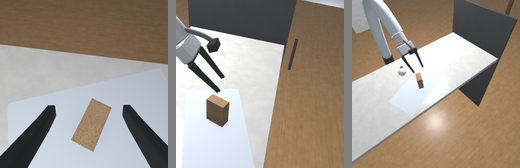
the box near <91, 124> depth value ... 178 millimeters
depth reading for the point at <163, 128> ... 260 millimeters
the point at <126, 162> distance from lens ... 238 millimeters
estimated 3D distance, the box near <91, 124> to the point at <163, 128> ... 195 millimeters
range to the point at <75, 126> ... 267 millimeters
spatial distance the point at <126, 162> to the point at <54, 131> ... 164 millimeters
